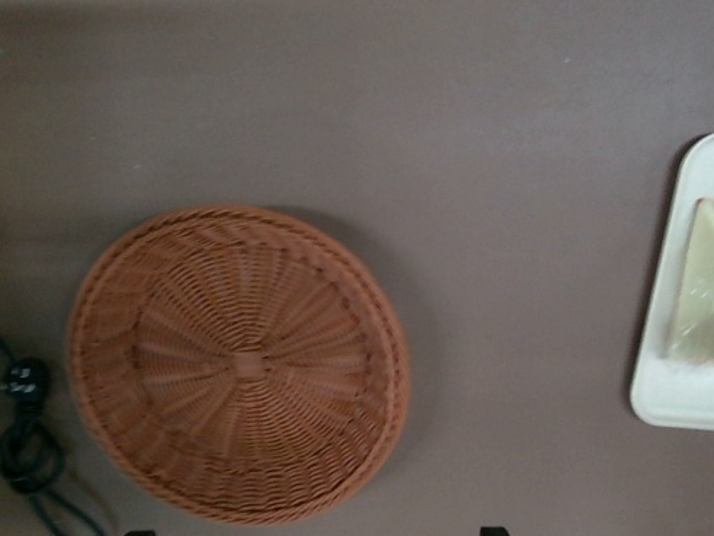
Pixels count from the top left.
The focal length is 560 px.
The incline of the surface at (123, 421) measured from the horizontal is 55 deg.
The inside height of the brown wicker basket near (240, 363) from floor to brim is 4 centimeters.
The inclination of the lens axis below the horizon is 77 deg.
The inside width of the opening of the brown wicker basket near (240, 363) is 27 centimeters.
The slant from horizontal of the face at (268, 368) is 1 deg.
